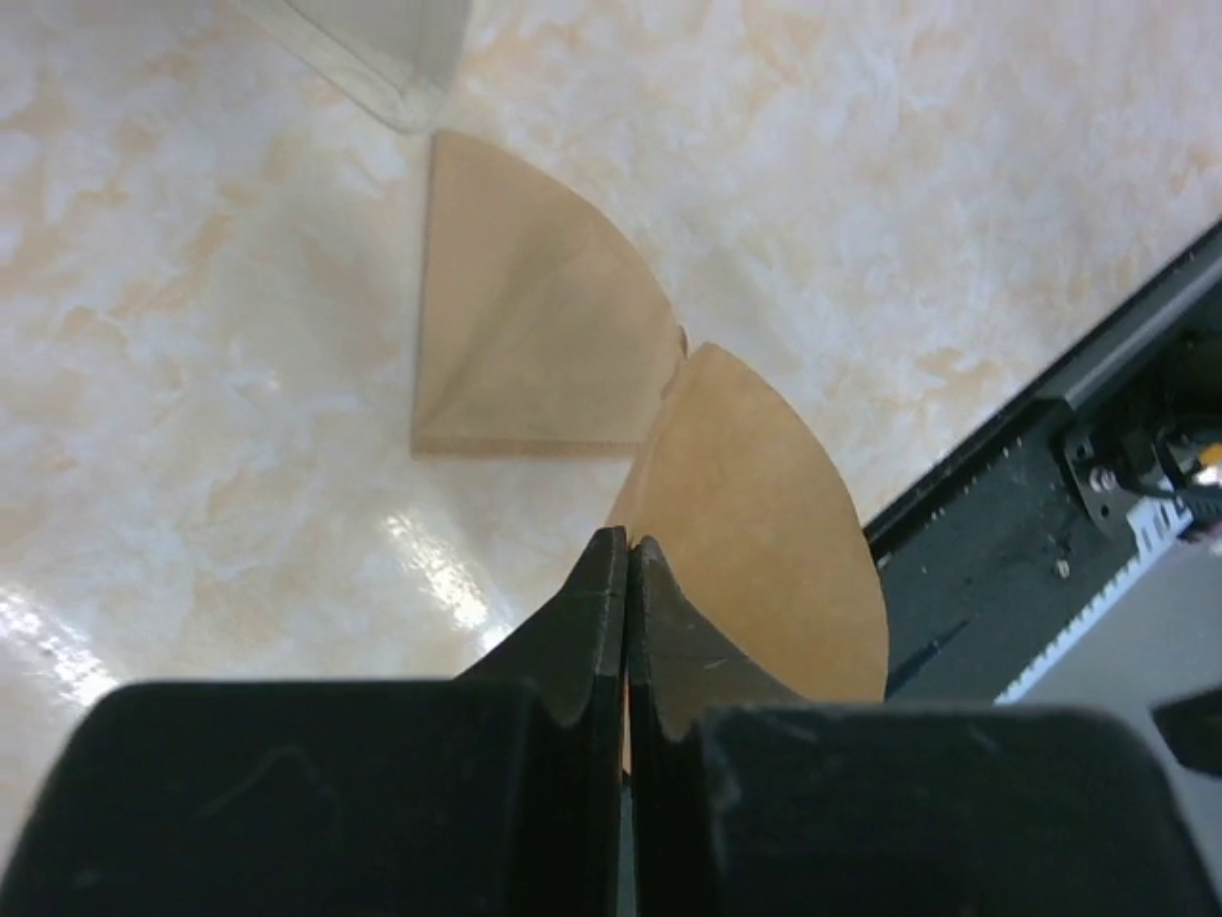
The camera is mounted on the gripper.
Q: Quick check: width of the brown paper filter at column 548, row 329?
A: Probably around 9.6 cm.
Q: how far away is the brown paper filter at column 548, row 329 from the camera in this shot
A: It's about 28.6 cm away.
